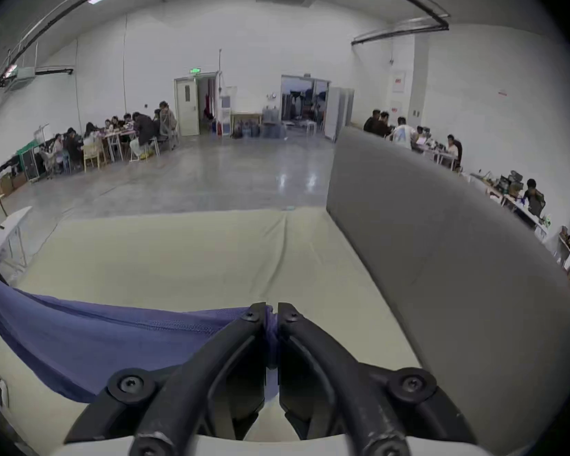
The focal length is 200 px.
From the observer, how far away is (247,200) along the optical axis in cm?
230.0

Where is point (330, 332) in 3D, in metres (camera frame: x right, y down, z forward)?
(0.148, 0.331, 0.560)

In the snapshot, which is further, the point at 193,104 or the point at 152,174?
the point at 193,104

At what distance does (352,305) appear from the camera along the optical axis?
64.5 centimetres

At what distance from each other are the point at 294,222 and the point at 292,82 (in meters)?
6.403

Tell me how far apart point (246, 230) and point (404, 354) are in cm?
85.2

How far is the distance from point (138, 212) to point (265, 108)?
5.332 metres

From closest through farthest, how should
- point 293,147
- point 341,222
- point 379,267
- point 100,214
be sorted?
point 379,267, point 341,222, point 100,214, point 293,147

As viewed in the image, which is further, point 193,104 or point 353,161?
point 193,104

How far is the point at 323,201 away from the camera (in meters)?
2.473

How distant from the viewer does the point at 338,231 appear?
99.7 centimetres

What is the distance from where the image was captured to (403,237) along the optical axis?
0.563m

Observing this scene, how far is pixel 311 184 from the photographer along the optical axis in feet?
9.426

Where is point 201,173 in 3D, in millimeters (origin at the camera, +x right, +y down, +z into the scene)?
(-1358, -887, 2924)

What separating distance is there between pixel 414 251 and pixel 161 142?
5304mm

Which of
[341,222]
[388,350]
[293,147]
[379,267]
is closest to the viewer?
[388,350]

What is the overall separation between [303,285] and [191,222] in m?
0.673

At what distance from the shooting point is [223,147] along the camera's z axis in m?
4.429

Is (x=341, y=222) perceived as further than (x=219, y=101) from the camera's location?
No

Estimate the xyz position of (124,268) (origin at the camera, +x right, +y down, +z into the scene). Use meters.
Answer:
(-0.700, 0.186, 0.655)

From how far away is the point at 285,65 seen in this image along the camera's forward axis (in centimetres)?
480.4

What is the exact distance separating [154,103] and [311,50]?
5452 mm

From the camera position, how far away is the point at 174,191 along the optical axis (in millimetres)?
2361
